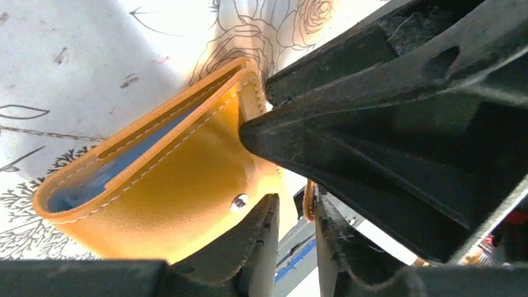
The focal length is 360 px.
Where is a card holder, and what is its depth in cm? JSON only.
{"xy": [161, 189], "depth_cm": 11.0}
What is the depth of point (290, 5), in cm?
12.7
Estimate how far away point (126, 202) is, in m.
0.102
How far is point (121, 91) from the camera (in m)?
0.099
